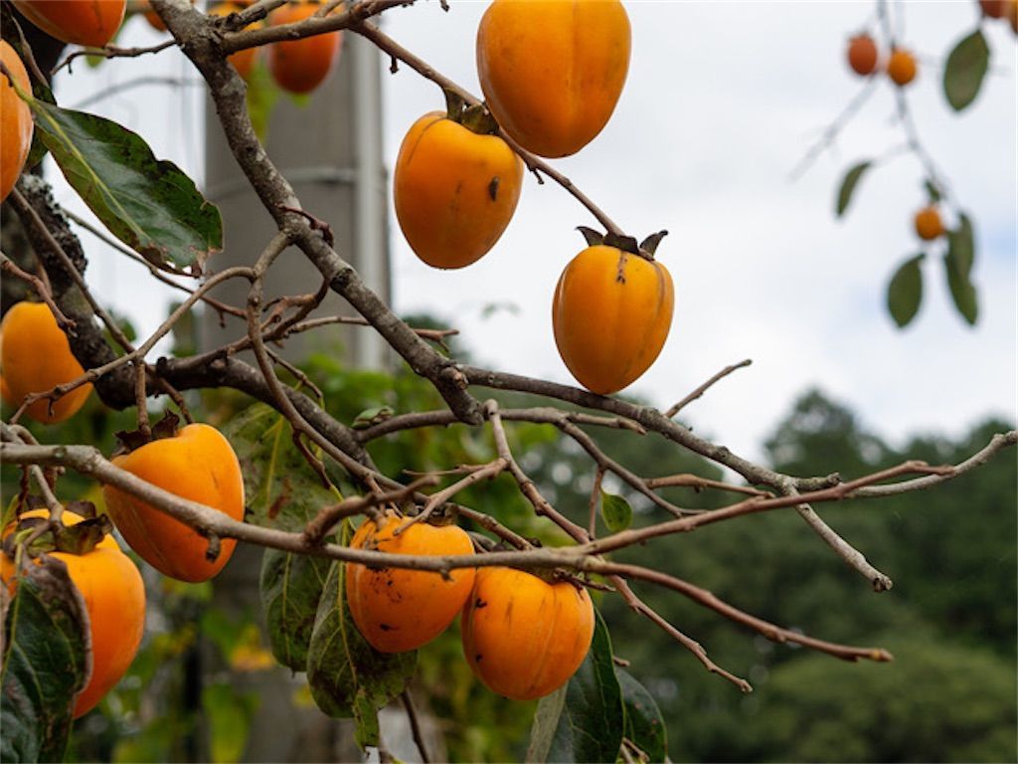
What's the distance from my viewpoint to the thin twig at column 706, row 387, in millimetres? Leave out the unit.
1053

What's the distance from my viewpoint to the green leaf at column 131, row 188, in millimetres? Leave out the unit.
965

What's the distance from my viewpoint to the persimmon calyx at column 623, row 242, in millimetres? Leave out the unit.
1016

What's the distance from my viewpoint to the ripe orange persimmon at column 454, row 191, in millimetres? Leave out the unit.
992

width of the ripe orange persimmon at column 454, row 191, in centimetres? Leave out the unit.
6.1

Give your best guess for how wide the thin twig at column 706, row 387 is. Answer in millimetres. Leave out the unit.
3

